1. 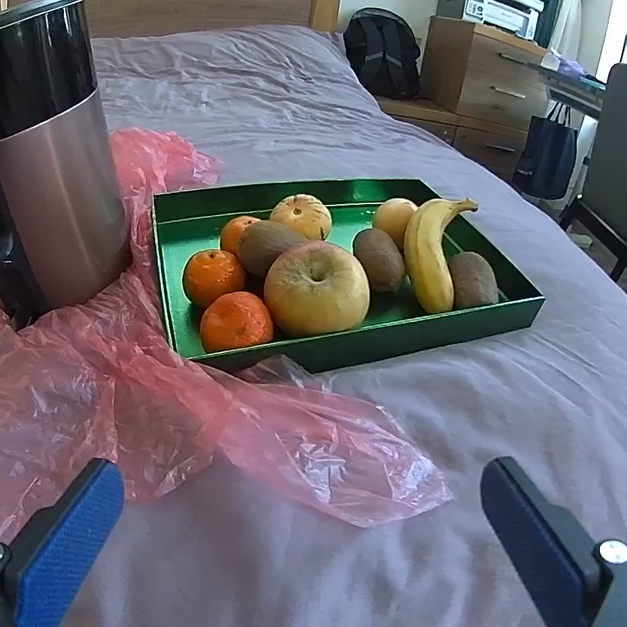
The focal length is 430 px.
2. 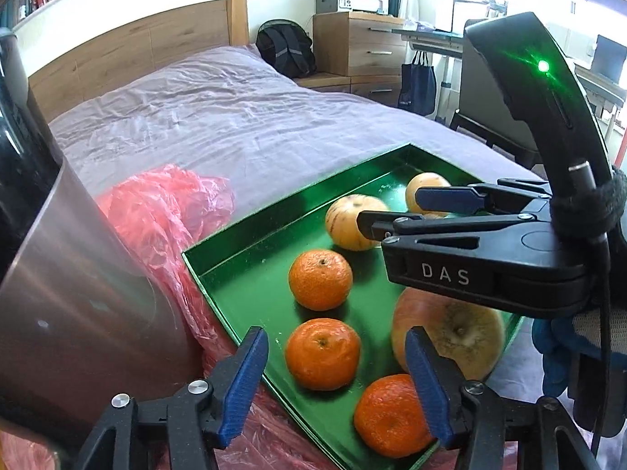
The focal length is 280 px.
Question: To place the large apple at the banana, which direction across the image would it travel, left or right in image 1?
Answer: right

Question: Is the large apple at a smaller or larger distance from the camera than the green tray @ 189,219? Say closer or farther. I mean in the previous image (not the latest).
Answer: closer

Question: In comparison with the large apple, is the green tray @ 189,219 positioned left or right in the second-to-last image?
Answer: left

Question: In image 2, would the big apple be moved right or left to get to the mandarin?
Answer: left

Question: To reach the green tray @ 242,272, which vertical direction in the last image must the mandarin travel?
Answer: up

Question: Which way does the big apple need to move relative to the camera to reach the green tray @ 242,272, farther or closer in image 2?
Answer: farther

